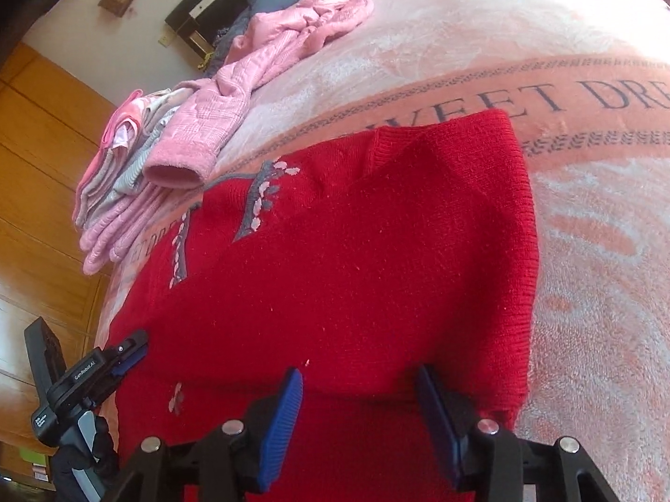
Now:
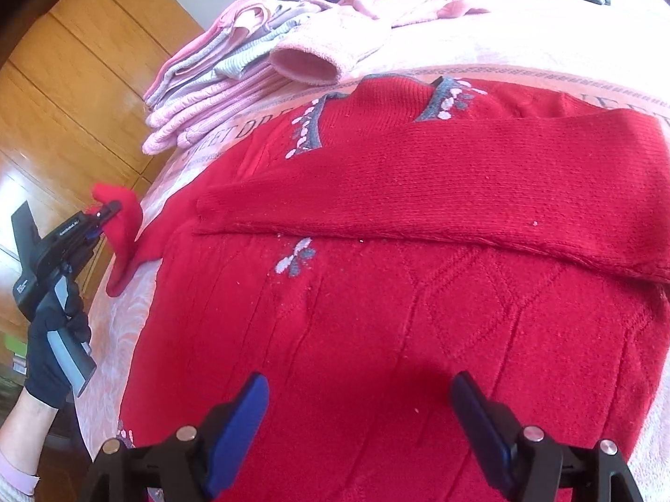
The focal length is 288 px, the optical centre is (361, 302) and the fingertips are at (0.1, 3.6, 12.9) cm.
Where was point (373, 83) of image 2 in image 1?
[208, 196]
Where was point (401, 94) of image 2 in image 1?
[227, 204]
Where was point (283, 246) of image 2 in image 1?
[169, 388]
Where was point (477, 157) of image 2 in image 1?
[268, 280]
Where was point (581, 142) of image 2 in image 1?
[373, 213]
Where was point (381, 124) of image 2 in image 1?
[218, 243]
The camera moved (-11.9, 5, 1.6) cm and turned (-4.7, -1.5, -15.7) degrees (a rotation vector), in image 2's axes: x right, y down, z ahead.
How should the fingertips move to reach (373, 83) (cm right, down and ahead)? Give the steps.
In image 1: (208, 196)
Lens distortion: too large to triangulate
Depth by eye ~ 21.8 cm
Right of the camera ~ 1.2 cm
Down from the camera ~ -21.1 cm
From the fingertips = (right, down, depth) - fingertips = (1.2, -21.1, 21.8) - (0.1, 3.6, 12.9) = (1.1, -24.7, 8.9) cm
If I closed now, would that point be between the fingertips? no
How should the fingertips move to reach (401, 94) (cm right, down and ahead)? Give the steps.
In image 1: (227, 204)
Lens distortion: too large to triangulate
Depth by eye ~ 20.4 cm
Right of the camera ~ 3.6 cm
Down from the camera ~ -18.4 cm
From the fingertips = (right, down, depth) - fingertips = (3.6, -18.4, 20.4) - (0.1, 3.6, 12.9) = (3.5, -22.0, 7.5) cm
If I closed now, would that point be between the fingertips? no
